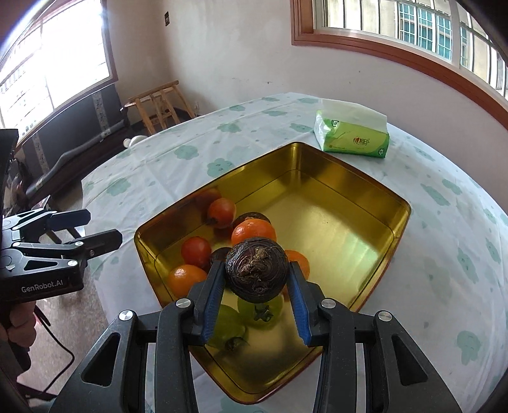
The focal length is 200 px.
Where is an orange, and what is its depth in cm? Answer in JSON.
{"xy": [254, 227], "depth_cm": 15.5}
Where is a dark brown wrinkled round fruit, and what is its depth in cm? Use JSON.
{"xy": [256, 263], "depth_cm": 10.5}
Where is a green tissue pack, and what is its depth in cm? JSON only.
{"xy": [344, 126], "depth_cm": 28.6}
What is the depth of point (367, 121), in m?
0.276
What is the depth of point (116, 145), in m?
1.596
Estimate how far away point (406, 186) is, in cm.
25.5
